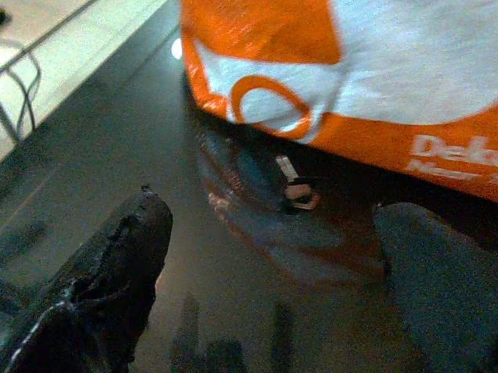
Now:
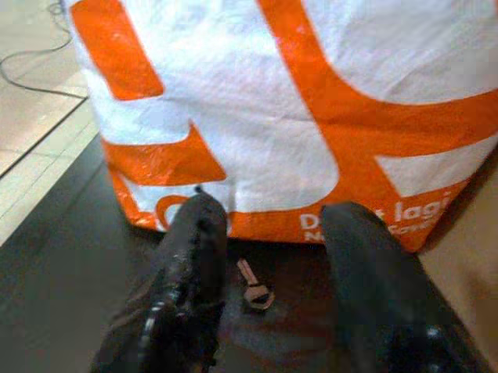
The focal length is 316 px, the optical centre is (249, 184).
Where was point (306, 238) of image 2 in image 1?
[409, 166]
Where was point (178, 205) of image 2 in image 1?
[262, 90]
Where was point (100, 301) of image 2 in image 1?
[154, 184]
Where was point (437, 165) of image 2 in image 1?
out of view
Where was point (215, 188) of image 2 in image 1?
[318, 74]
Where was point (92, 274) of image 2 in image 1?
[147, 153]
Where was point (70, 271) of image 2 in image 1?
[124, 145]
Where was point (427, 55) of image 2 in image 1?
out of view
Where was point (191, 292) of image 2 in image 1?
on the gripper
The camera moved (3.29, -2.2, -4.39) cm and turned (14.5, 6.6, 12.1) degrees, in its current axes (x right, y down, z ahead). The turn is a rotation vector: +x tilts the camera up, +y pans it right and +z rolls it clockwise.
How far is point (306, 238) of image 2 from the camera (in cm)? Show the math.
Same point in image 1: (409, 166)
Lens distortion: small
With the camera's turn undone = (409, 166) rotated by (-14.5, -6.6, -12.1) degrees = (368, 217)
Disparity in x = 368 - 306 = 62 px
Pixels from centre = 368 - 249 = 119 px
Depth = (focal length * move right - pixels from centre * move ahead) / disparity = (316 * 3.29 - 119 * (-4.39)) / 62 = (1039.64 - (-522.41)) / 62 = 1562.05 / 62 = 25.2 cm
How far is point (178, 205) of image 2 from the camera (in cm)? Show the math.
Same point in image 1: (262, 90)
Lens distortion: small
With the camera's turn undone = (262, 90) rotated by (-14.5, -6.6, -12.1) degrees = (215, 175)
Disparity in x = 215 - 178 = 37 px
Pixels from centre = 215 - 249 = -34 px
Depth = (focal length * move right - pixels from centre * move ahead) / disparity = (316 * 3.29 - (-34) * (-4.39)) / 37 = (1039.64 - 149.26) / 37 = 890.38 / 37 = 24.1 cm
